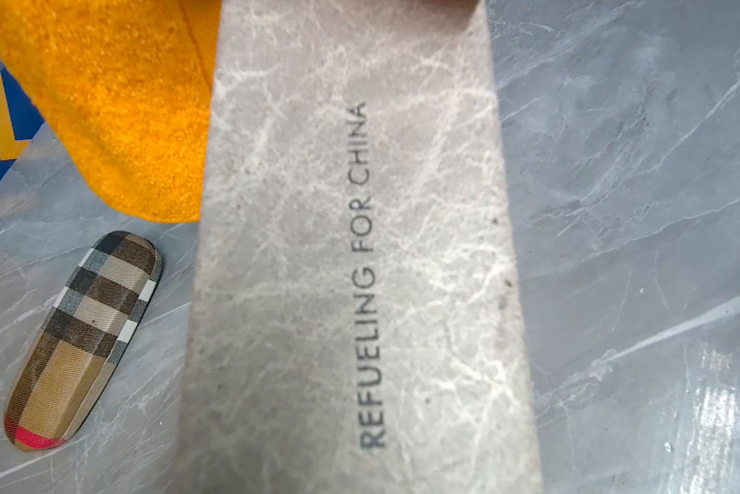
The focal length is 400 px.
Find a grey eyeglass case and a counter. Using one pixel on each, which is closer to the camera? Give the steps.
Grey eyeglass case: at (349, 293), depth ≈ 7.4 cm
Counter: at (669, 232), depth ≈ 24.0 cm
Compare the depths: 7.4 < 24.0
Answer: grey eyeglass case
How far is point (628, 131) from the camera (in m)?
0.271
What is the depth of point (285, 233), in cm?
7.8
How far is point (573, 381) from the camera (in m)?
0.224
